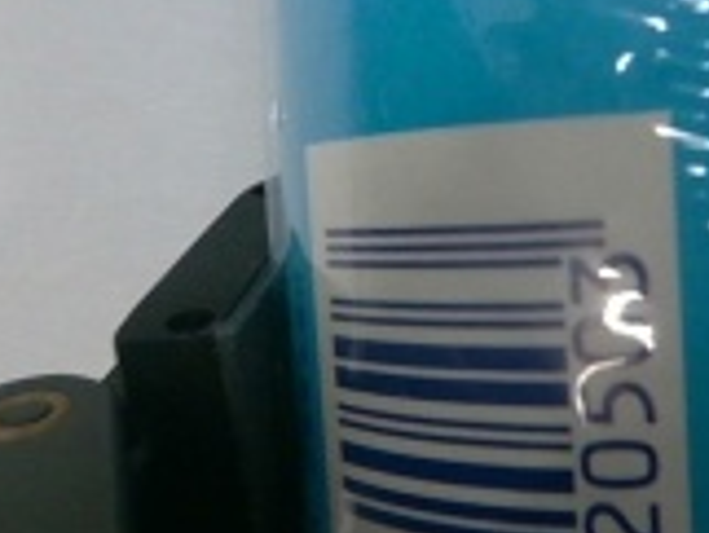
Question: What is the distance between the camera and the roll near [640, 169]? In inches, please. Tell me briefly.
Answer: 2.3 in or so.

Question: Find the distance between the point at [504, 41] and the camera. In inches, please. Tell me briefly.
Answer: The point at [504, 41] sits about 2.4 in away.

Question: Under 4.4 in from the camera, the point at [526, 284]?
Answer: Yes

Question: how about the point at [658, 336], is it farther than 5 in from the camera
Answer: No

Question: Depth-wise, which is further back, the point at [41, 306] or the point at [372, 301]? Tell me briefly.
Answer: That would be the point at [41, 306].

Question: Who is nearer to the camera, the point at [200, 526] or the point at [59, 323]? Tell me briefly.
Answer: The point at [200, 526] is the nearer one.

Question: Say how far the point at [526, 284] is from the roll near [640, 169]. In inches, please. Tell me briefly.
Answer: Straight line: 0.4 in.

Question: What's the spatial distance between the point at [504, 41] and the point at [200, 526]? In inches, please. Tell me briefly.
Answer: Around 1.9 in, point to point.

